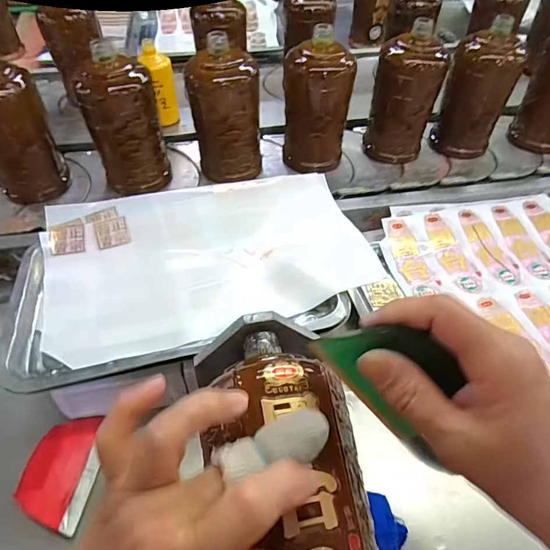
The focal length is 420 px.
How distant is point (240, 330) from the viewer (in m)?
0.288

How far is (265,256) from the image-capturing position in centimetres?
44.1

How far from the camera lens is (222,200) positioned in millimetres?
485

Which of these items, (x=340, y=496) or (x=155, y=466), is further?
(x=340, y=496)

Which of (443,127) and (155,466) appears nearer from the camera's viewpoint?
(155,466)

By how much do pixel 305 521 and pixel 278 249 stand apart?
0.287 m

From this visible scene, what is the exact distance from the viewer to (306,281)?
41.0 centimetres

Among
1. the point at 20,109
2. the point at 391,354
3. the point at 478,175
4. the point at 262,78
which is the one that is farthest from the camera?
the point at 262,78

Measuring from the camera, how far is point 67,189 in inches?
22.92

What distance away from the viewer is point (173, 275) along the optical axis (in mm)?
427

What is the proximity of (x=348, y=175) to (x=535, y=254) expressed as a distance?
26.4 cm

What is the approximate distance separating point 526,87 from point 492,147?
10.1 cm

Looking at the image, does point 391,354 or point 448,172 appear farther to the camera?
point 448,172

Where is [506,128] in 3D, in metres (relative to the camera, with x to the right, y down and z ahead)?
(0.380, -0.241, 0.683)

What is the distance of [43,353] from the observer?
35.3 centimetres

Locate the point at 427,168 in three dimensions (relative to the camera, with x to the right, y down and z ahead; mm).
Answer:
(225, -156, 611)

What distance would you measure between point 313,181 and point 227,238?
13.1cm

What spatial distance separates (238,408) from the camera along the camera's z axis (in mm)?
203

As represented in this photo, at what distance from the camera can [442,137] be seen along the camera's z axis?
658 mm

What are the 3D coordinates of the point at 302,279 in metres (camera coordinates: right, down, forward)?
(0.027, 0.004, 0.413)

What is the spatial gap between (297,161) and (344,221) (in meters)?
0.196

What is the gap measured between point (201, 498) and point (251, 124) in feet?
1.517

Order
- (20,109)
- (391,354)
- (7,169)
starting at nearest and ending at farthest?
(391,354), (20,109), (7,169)
